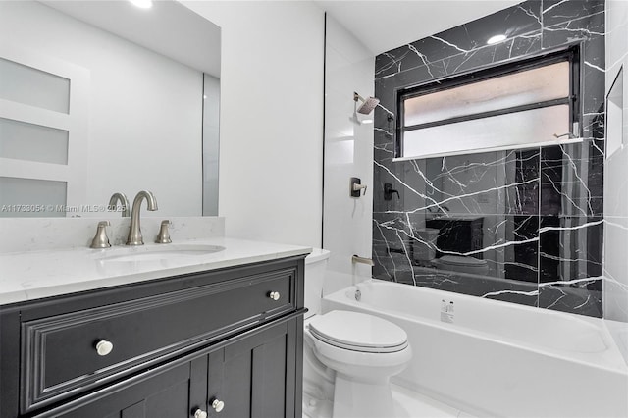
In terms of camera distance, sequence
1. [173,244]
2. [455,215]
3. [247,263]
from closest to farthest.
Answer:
[247,263] < [173,244] < [455,215]

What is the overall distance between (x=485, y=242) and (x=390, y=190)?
0.88m

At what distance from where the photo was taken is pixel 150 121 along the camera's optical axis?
1256 millimetres

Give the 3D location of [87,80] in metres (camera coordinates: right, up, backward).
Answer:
(-0.79, 0.45, -1.08)

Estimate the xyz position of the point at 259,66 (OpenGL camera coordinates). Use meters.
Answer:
(-0.30, 0.80, -1.72)

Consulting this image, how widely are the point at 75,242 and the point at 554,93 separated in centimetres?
295

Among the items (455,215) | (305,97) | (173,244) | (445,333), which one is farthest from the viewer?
(455,215)

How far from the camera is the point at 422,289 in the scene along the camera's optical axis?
8.18 ft

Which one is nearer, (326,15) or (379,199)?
(326,15)

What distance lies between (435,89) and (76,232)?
2771 millimetres

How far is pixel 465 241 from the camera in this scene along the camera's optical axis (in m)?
2.44

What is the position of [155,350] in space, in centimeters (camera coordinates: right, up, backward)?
(-35, -32, -69)

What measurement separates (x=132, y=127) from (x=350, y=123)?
175 centimetres

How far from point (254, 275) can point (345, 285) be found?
171 cm

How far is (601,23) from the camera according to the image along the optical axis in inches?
77.0

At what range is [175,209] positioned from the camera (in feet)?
4.33

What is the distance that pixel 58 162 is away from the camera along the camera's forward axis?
1.01 metres

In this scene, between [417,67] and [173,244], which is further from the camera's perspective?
[417,67]

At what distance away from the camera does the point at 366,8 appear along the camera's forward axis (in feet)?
7.48

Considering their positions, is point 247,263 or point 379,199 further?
point 379,199

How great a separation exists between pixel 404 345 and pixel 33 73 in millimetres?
1734

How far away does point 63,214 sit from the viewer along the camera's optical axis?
1008 millimetres

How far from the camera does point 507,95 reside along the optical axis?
7.98 ft
